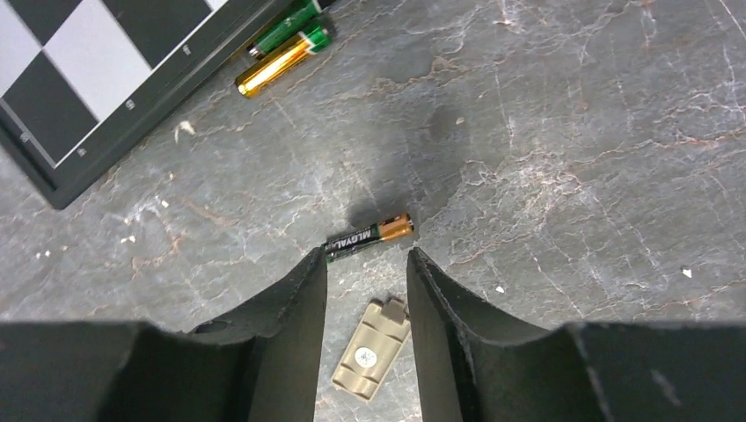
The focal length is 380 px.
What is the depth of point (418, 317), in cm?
10.9
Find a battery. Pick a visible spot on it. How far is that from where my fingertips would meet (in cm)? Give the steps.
Where the fingertips would meet: at (367, 255), depth ~ 15.0 cm
Battery: at (306, 43), depth ~ 14.3 cm
Ahead = object depth - fingertip depth = 14.3 - 15.0 = -0.7 cm
Right of the fingertips ~ -2.3 cm
Down from the fingertips ~ -8.0 cm
Distance = sqrt(ahead**2 + right**2 + down**2) = sqrt((-0.7)**2 + (-2.3)**2 + (-8.0)**2) = 8.4 cm
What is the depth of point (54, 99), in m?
0.160
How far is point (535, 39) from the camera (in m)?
0.136
